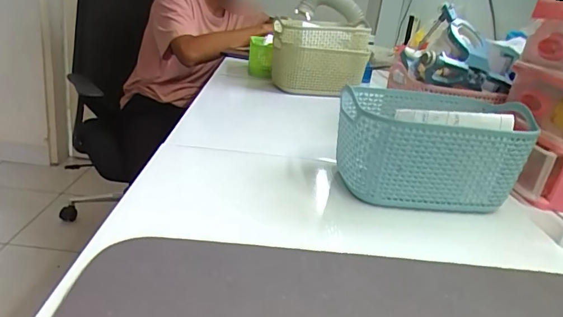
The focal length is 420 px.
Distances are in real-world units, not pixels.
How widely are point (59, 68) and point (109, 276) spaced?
2.07 m

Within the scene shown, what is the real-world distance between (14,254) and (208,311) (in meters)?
1.57

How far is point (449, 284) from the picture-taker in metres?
0.27

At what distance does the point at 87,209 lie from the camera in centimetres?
162.5

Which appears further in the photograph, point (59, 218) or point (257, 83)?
point (59, 218)

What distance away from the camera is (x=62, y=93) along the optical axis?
80.08 inches

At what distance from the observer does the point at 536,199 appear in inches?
15.84

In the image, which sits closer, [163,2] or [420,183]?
[420,183]

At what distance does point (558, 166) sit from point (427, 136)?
0.16 meters

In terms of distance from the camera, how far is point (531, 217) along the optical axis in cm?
40.3

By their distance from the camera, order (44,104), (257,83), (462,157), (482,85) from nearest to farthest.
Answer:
1. (462,157)
2. (482,85)
3. (257,83)
4. (44,104)

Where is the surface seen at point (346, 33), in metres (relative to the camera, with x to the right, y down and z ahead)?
(0.102, -0.195, 0.655)

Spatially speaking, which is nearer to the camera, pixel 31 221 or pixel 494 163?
pixel 494 163

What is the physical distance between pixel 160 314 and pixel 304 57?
0.48 metres

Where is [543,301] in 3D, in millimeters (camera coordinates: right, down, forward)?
(165, 90, 263)

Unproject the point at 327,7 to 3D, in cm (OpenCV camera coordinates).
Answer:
(12.0, -39.3, 109.0)

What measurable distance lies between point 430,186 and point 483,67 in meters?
0.21

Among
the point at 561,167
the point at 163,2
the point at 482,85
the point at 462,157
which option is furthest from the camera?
the point at 163,2

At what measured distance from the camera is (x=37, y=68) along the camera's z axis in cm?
203.7

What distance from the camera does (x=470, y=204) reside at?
361 millimetres

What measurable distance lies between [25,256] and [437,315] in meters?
1.62

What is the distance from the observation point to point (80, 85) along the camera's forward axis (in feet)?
4.18

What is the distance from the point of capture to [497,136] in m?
0.33
